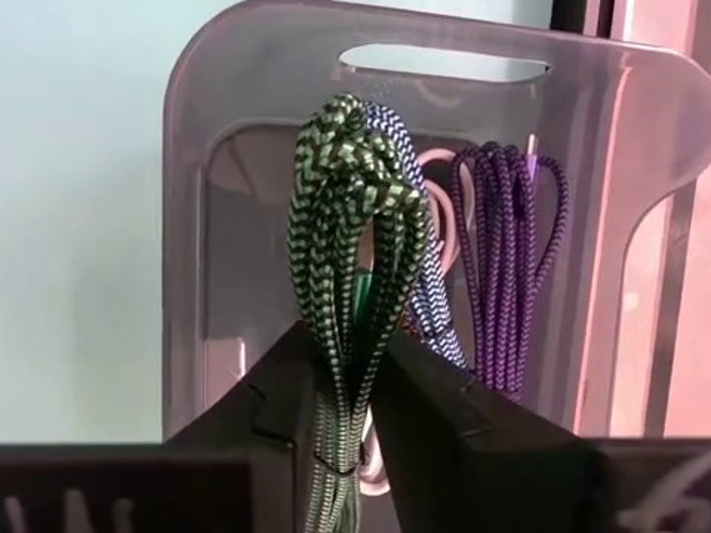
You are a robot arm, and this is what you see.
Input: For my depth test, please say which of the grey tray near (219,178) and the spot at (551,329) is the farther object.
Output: The spot at (551,329)
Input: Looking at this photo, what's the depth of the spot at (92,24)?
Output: 5.8 inches
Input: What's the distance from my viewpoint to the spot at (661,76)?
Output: 5.1 inches
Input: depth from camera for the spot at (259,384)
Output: 2.8 inches
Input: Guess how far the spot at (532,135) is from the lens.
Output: 7.4 inches
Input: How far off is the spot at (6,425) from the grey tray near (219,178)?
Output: 4.5 inches
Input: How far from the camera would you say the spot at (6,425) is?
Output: 6.1 inches
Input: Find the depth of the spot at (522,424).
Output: 2.6 inches
